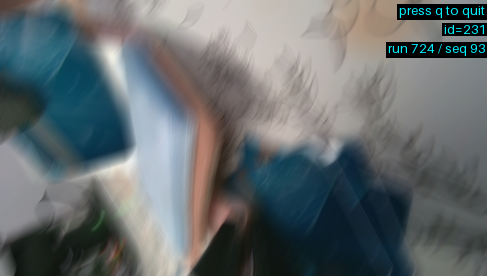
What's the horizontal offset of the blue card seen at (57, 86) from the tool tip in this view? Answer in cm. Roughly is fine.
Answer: 9 cm to the left
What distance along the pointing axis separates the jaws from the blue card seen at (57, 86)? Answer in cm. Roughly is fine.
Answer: ~4 cm
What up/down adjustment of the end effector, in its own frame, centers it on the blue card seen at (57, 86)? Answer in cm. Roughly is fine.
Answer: 4 cm up
